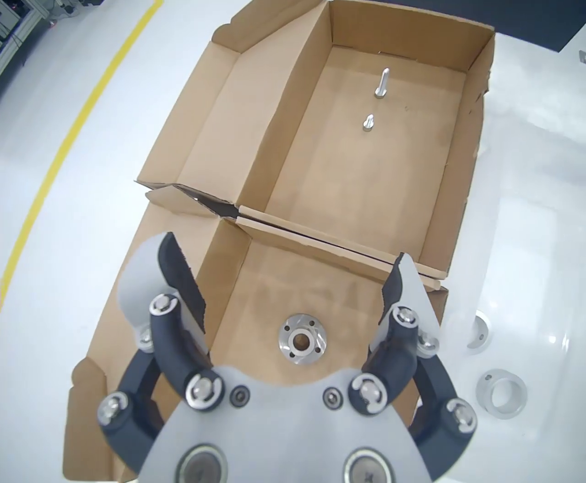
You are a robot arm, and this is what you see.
Query: please estimate depth for the surface at (61, 243)
(in centimeters) No need to be exact.
Result: 117 centimeters
Query: is the camera less than 94 centimeters away from the surface at (143, 52)
(yes/no)
Result: no
Query: which one closer to camera, the surface at (188, 174) or the surface at (360, 163)?
Result: the surface at (360, 163)
Query: If you stretched a string from the surface at (188, 174) straight to the surface at (489, 229), how long would it be? (in centimeters) No need to be exact.
Result: 43 centimeters
Query: Camera-to-surface at (298, 291) range? (in centimeters) No need to be exact.
Result: 27 centimeters
Query: Quick one: depth of the surface at (489, 229)? (in centimeters) No need to be exact.
Result: 25 centimeters
Query: At what distance from the camera does the surface at (118, 240) appear? (in centimeters) No need to be exact.
Result: 113 centimeters
Query: distance from the surface at (61, 243) to the surface at (143, 52)? (in centimeters) No need to be exact.
Result: 133 centimeters
